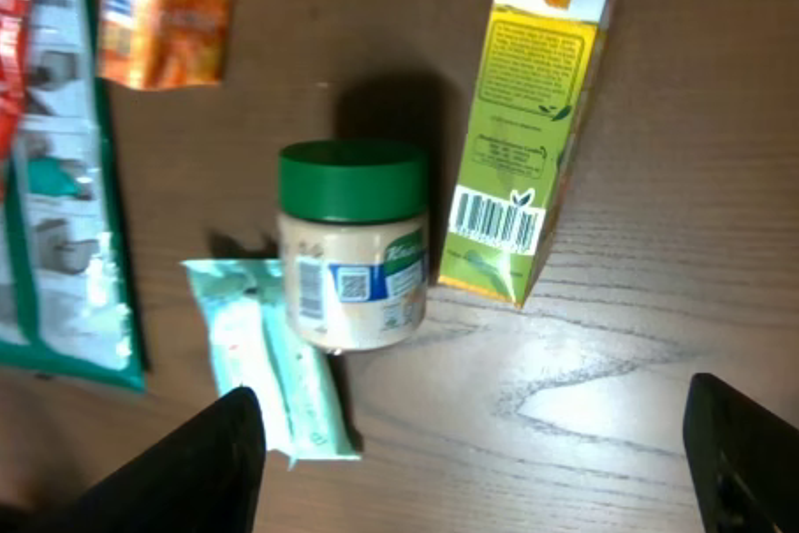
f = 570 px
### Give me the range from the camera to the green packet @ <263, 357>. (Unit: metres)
0.308 metres

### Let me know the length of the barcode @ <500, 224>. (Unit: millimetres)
34 millimetres

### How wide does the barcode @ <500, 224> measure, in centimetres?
1.9 centimetres

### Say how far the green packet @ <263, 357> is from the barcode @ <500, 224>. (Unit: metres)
0.168 metres

